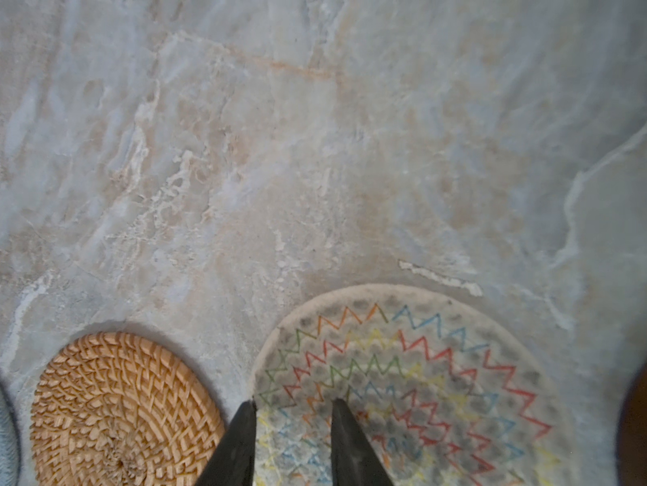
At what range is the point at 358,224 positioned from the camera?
0.327 feet

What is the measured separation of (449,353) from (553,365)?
30 millimetres

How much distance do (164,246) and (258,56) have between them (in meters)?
0.080

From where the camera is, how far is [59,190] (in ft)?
0.377

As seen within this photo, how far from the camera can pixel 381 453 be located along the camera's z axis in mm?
93

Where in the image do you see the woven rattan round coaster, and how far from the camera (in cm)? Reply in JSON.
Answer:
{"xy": [124, 408], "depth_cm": 10.6}

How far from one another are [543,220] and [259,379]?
108mm

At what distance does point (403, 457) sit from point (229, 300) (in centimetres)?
8.0

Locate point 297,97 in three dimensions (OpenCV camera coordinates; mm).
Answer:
(-11, -50, 102)

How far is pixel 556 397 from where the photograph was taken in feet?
0.304

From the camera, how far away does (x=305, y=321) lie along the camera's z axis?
0.099 metres

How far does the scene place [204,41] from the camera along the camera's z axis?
0.107m

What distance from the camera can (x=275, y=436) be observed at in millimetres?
96

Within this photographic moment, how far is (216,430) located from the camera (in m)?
0.102

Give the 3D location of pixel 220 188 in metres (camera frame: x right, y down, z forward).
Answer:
(-0.042, -0.020, 0.105)
